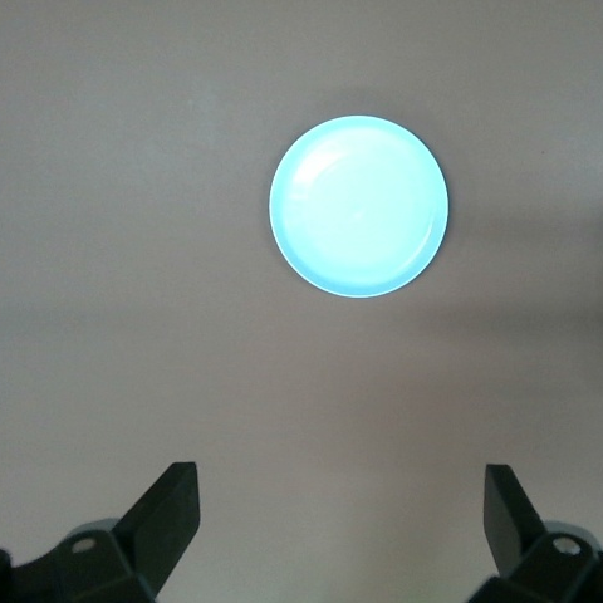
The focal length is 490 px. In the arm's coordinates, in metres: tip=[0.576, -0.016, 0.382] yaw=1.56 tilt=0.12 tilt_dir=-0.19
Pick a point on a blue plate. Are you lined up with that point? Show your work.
Blue plate: pixel (359, 206)
Spot straight below the gripper: (369, 293)
Offset right in the picture ≈ -0.008 m
Offset up in the picture ≈ 0.092 m
Picture right, in the arm's axes = (cos(yaw), sin(yaw)) = (cos(1.56), sin(1.56)) = (0.011, 1.000)
Picture up, in the arm's axes = (-sin(yaw), cos(yaw)) = (-1.000, 0.011)
Move = offset right × picture right + offset up × picture up = -0.008 × (0.011, 1.000) + 0.092 × (-1.000, 0.011) = (-0.092, -0.007) m
New position = tip + move = (0.576, -0.016) + (-0.092, -0.007) = (0.484, -0.023) m
Length of the move = √((-0.092)² + (-0.007)²) = 0.092 m
Lined up (within 0.02 m)? 0.092 ≥ 0.02, so no
